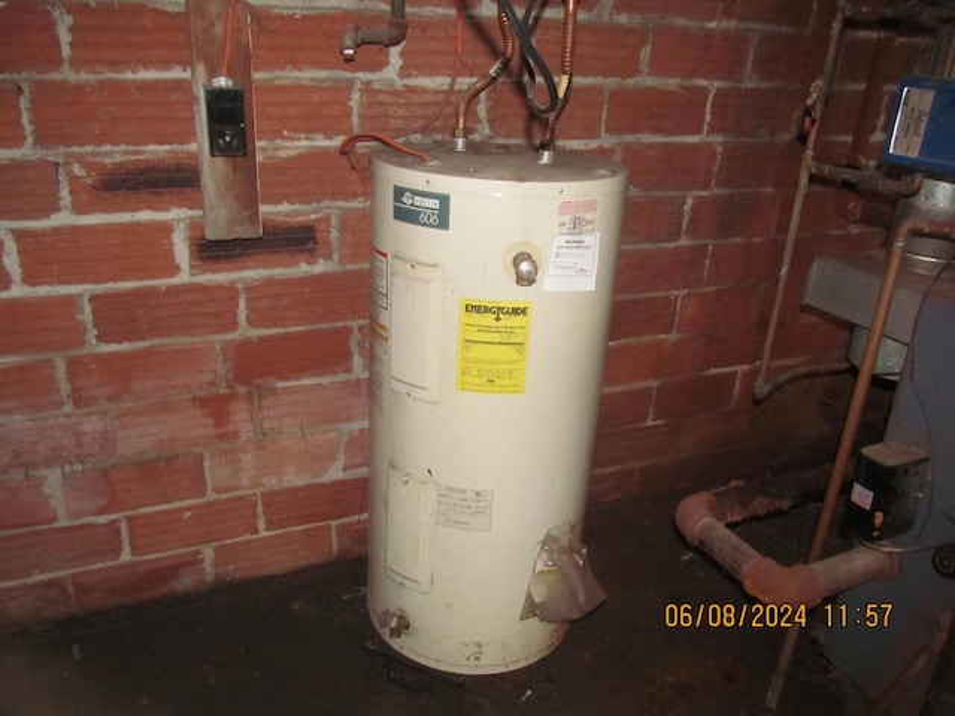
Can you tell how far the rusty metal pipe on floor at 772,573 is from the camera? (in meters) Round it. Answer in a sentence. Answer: The distance from the camera to the rusty metal pipe on floor at 772,573 is 2.4 metres.
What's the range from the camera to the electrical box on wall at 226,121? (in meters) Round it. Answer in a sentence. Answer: The camera sees the electrical box on wall at 226,121 at a depth of 2.5 metres.
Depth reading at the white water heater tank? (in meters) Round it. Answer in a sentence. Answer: The white water heater tank has a depth from the camera of 2.4 metres.
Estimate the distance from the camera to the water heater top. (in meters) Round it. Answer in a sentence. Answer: The camera's distance to the water heater top comes out to 2.4 metres.
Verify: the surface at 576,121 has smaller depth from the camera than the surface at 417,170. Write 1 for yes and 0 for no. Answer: 0
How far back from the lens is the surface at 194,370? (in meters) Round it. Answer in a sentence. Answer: The range from the camera to the surface at 194,370 is 2.7 metres.
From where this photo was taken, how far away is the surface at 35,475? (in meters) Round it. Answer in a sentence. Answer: In camera coordinates, the surface at 35,475 has a depth of 2.7 metres.
